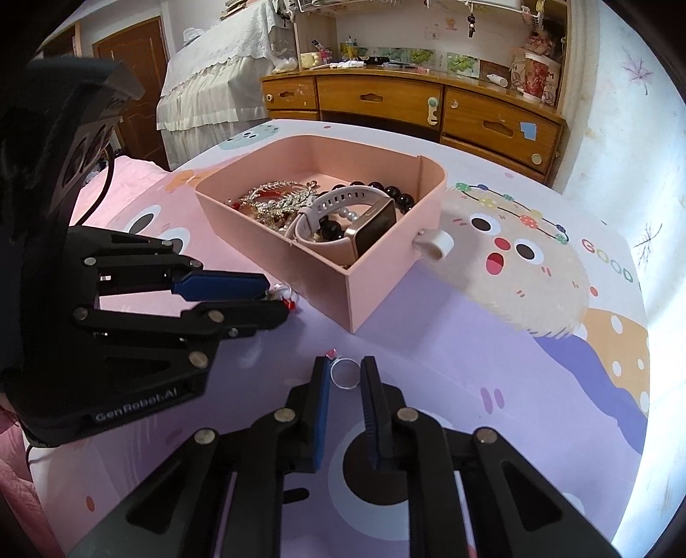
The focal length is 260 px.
Question: Tell me the distance from the viewpoint to pixel [402, 156]. [cm]
Answer: 18.7 cm

Question: Please compare the pink stone at [345, 373] and pixel [284, 136] and say which is nearer to the camera.
Answer: The pink stone at [345, 373]

Question: Which is nearer to the camera, would you say: pixel [557, 207] or pixel [386, 362]?
Answer: Pixel [386, 362]

Question: the depth at the white loop handle at [435, 247], in cm?
Answer: 14.2 cm

Question: what is distance between pixel [284, 136] and pixel [512, 282]
[cm]
Answer: 39.1 cm

Question: How much distance separates the camera from pixel [413, 307], in cm?
Answer: 15.4 cm

Question: Is the camera more than 7 cm away from pixel [491, 362]? (yes/no)
Answer: Yes

